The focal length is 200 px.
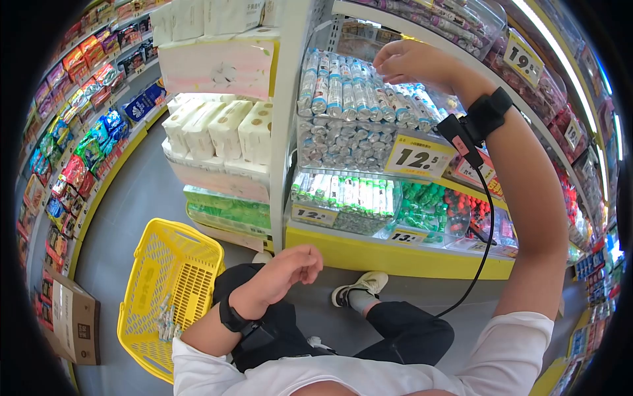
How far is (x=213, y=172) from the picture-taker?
427 mm

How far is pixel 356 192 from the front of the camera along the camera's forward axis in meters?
0.453

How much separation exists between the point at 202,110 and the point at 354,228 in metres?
0.471

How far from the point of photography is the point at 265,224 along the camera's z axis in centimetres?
63.1

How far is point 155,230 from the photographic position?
49.3cm

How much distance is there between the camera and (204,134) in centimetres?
34.0

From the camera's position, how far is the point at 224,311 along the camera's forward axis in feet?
0.826

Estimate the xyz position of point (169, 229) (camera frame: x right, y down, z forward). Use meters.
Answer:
(-0.499, 0.078, 0.511)

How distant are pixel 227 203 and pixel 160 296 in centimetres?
48.4

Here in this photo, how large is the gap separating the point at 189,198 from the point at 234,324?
1.630ft

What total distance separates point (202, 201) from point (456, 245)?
0.871 metres

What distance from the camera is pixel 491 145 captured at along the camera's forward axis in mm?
155

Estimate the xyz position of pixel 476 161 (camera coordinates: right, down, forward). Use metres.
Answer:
(0.180, -0.051, 0.184)

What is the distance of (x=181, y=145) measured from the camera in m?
0.370

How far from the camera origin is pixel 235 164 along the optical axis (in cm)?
40.6

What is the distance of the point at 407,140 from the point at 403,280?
830 millimetres

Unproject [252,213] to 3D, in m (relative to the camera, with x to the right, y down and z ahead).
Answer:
(-0.230, 0.024, 0.617)

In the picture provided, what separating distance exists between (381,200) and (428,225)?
232 mm
